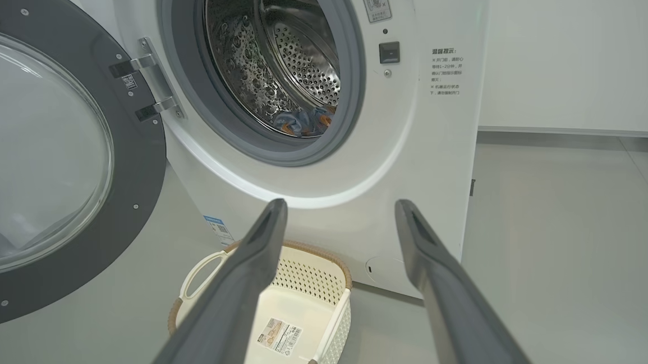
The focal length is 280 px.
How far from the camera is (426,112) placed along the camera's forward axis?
299 millimetres

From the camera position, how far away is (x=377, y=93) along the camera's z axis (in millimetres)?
332

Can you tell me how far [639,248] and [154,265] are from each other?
1100 millimetres

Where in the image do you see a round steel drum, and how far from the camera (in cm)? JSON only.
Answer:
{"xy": [285, 54], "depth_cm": 68.5}

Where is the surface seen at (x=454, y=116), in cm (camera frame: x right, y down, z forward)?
(13.3, -6.7, 28.7)

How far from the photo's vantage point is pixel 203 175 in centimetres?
56.4

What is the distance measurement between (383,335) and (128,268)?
718mm

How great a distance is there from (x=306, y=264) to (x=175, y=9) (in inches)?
17.89

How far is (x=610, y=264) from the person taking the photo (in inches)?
18.63

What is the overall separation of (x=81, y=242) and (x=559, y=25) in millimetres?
1134

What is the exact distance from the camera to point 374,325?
0.479m

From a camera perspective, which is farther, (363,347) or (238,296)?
(363,347)

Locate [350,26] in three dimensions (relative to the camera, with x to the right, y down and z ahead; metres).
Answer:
(0.028, -0.163, 0.305)

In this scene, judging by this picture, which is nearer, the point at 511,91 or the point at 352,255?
the point at 352,255

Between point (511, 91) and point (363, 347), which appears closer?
point (363, 347)

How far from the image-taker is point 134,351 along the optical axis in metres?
0.528

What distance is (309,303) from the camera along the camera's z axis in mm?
546

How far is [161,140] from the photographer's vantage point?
0.483 meters
